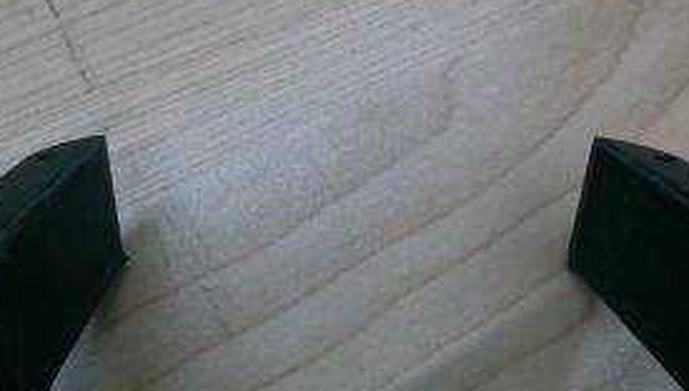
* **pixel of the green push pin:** Not in the image
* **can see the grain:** YES
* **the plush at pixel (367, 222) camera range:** No plush in this image
